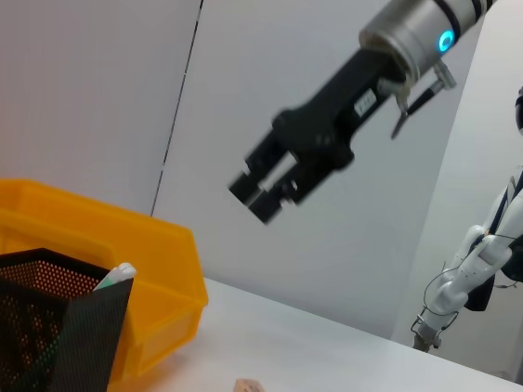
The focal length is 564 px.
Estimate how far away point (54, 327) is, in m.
0.309
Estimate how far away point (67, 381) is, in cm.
32.6
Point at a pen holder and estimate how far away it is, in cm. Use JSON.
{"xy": [56, 337], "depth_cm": 30.8}
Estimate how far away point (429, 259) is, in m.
2.424
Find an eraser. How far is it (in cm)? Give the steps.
Pixel: (251, 389)
Endpoints: (233, 389), (264, 389)
Size in the image = 264 - 233 = 31 px
True size ~ 2.7 cm
Depth = focal length * true size / size in the image = 564 * 2.7 / 31 = 49.1 cm
